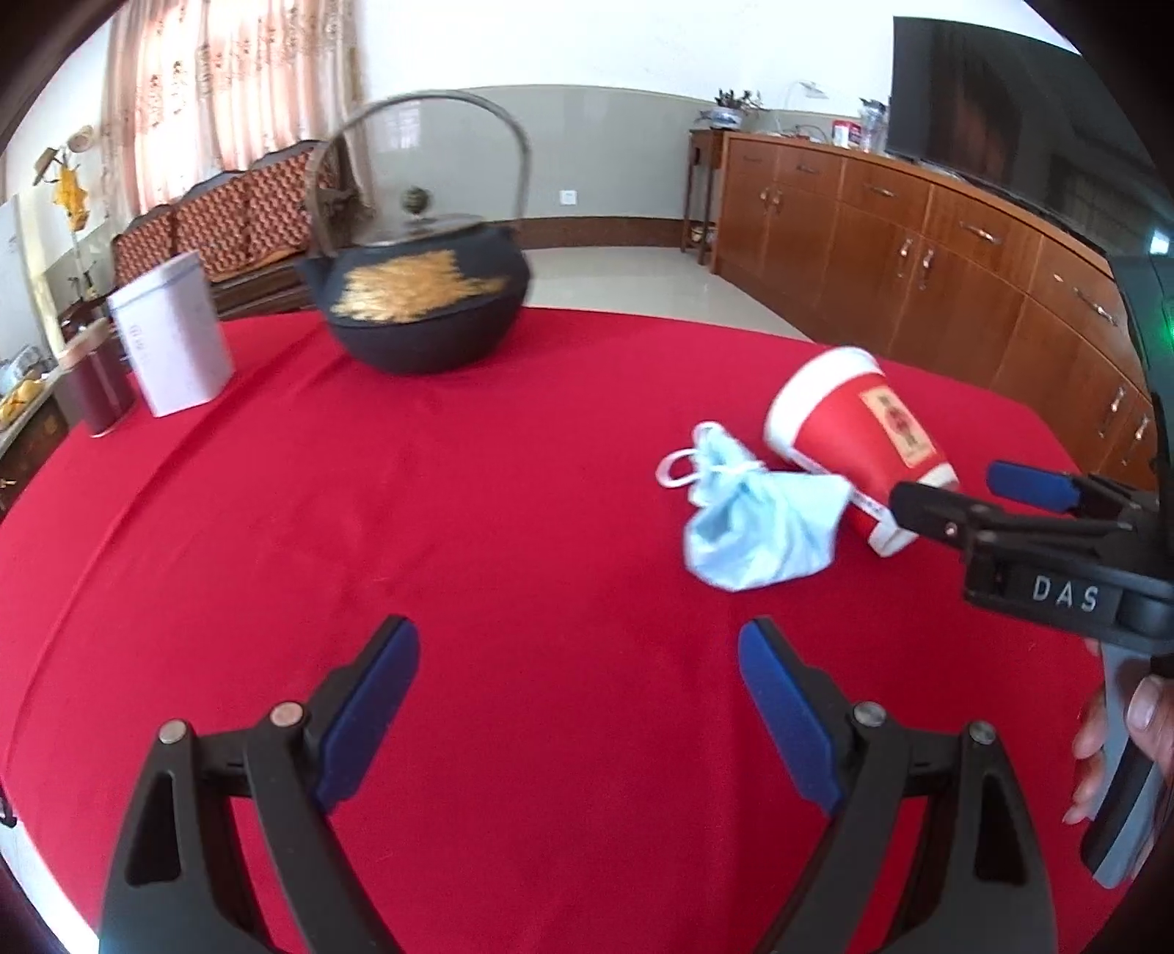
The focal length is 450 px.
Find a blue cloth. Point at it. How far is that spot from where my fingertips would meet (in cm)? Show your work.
Where the fingertips would meet: at (573, 617), depth: about 13.1 cm
Blue cloth: at (760, 528), depth: about 15.4 cm
Ahead = object depth - fingertip depth = 15.4 - 13.1 = 2.3 cm
Right of the fingertips: about 6.8 cm
Down from the fingertips: about -2.5 cm
Straight-line distance = sqrt(ahead^2 + right^2 + down^2) = sqrt(2.3^2 + 6.8^2 + (-2.5)^2) = 7.6 cm
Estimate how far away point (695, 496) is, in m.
0.171
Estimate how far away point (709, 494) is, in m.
0.165
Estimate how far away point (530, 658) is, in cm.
14.4
